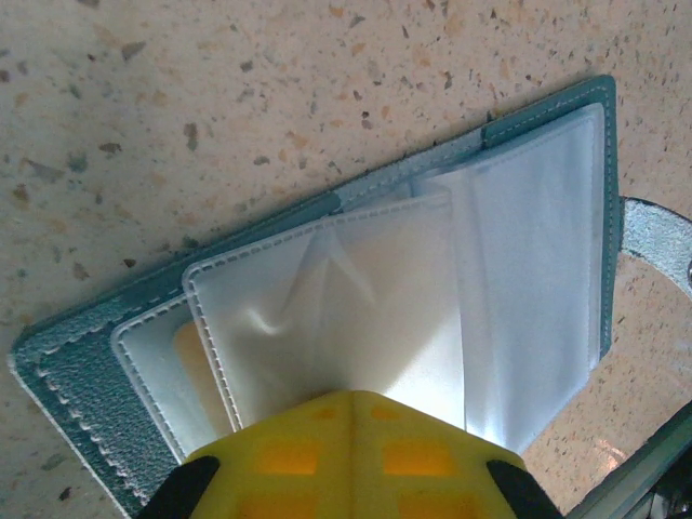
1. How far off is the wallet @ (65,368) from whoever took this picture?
Looks like 65 millimetres.
